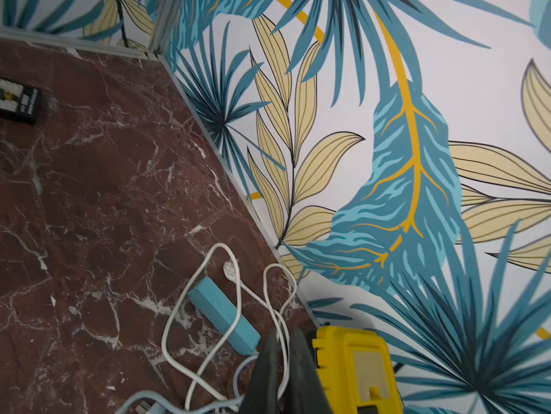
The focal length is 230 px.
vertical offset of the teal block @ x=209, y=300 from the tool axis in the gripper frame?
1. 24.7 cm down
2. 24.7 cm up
1
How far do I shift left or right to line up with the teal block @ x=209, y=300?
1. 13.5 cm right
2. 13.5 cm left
2
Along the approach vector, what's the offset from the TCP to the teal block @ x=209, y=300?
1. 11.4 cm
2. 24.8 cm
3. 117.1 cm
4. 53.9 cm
2
